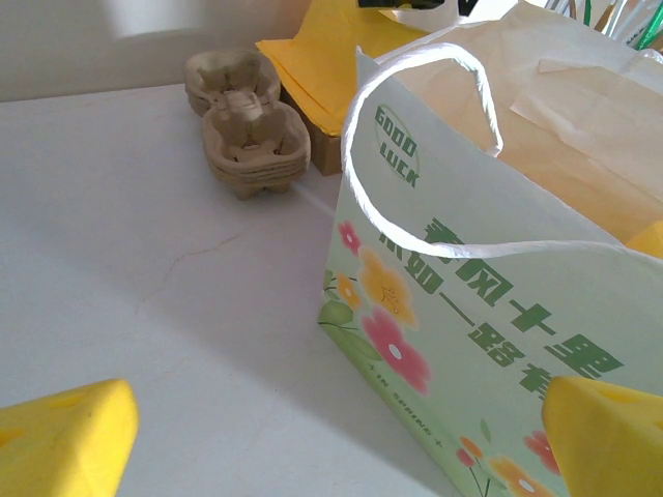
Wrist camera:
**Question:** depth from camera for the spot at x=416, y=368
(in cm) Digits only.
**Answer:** 25.6

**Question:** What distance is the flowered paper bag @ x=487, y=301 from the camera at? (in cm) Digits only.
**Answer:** 17.0

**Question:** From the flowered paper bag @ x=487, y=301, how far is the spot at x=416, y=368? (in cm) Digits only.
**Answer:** 10.1

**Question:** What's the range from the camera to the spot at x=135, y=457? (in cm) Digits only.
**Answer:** 29.4

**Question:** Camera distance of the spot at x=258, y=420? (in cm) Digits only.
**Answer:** 31.9

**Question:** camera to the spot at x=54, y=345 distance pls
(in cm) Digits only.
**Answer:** 33.3

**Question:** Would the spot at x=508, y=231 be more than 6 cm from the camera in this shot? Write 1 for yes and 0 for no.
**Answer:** 1

